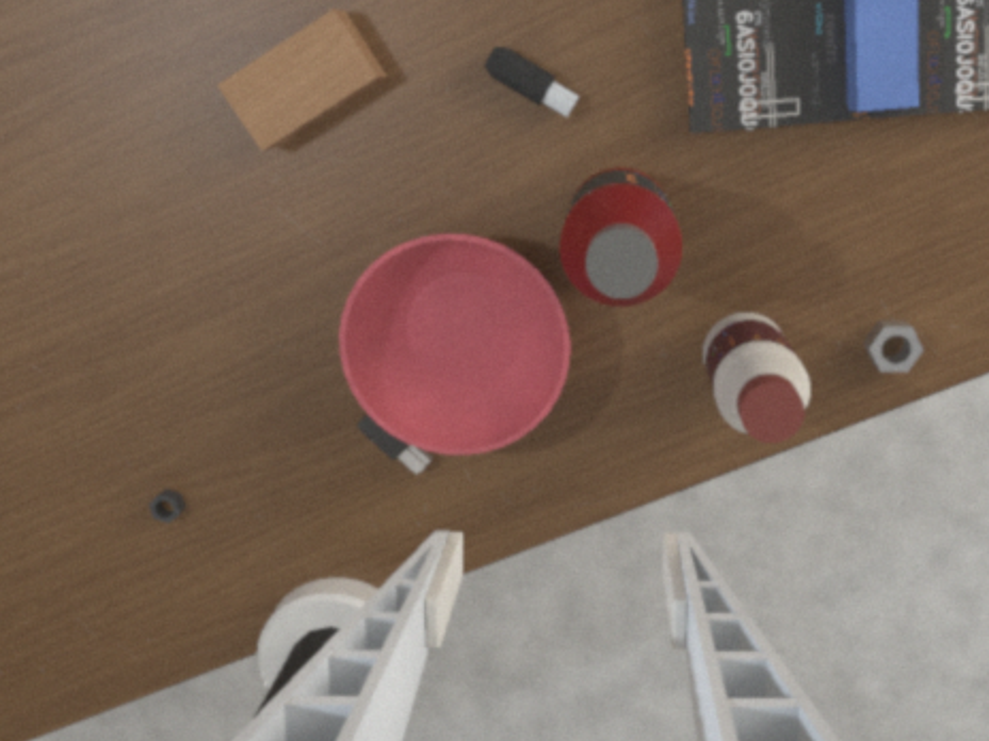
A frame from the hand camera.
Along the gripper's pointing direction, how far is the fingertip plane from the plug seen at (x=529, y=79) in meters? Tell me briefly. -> 0.33 m forward.
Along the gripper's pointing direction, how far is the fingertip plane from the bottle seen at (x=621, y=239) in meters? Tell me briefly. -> 0.23 m forward.
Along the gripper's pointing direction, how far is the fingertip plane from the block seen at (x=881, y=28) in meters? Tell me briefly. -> 0.31 m forward.
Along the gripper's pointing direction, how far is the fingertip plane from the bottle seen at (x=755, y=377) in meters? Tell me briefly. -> 0.27 m forward.
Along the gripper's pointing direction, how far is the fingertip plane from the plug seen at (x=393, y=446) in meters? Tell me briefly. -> 0.34 m forward.
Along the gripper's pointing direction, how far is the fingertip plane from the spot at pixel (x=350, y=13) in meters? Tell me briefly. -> 0.34 m forward.
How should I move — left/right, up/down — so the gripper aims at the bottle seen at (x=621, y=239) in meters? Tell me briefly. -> Shift it 0.01 m to the right and 0.03 m up.
